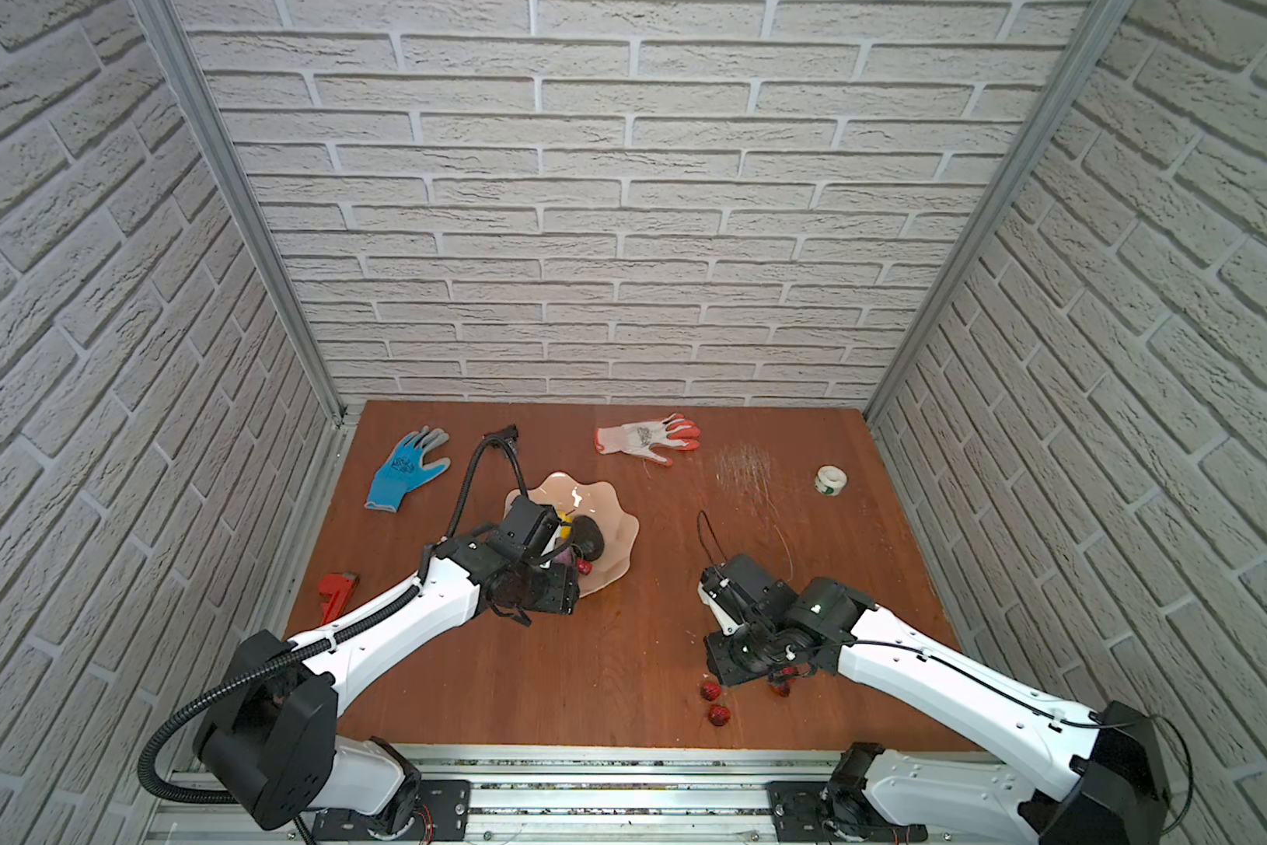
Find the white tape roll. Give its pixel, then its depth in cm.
(831, 480), 110.1 cm
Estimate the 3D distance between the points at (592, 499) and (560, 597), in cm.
30.9
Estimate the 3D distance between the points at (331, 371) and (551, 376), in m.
0.465
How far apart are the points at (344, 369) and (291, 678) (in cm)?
86.0
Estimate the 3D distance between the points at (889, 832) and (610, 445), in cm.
76.3
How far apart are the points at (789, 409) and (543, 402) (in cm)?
56.2
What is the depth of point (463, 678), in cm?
87.4
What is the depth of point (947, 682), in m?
0.482
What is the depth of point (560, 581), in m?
0.757
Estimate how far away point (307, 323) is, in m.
1.098
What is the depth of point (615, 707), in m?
0.848
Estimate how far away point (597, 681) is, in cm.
87.2
